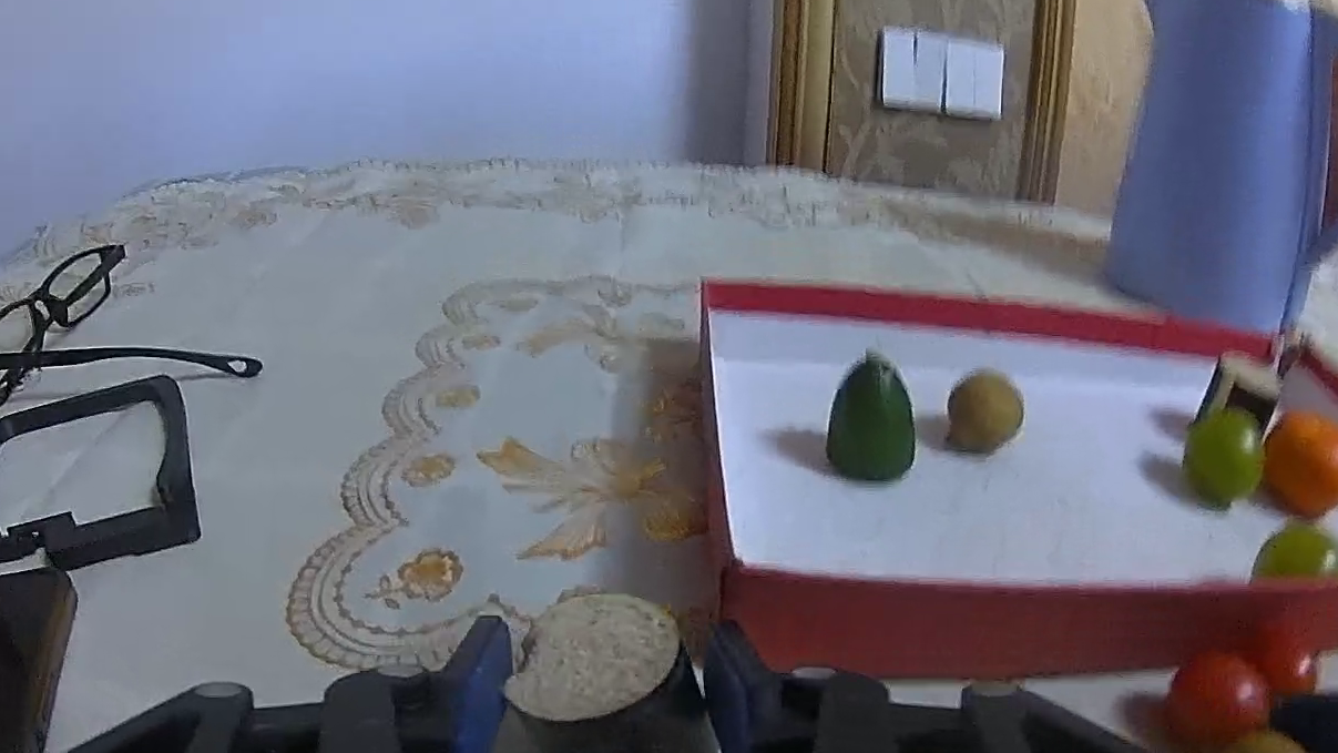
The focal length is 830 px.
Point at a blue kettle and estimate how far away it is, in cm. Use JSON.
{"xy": [1223, 231], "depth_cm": 39.5}
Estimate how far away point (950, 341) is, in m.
0.333
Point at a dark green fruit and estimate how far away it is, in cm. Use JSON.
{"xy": [871, 440], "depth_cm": 25.6}
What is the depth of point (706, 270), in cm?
44.6
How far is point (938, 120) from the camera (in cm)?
90.1
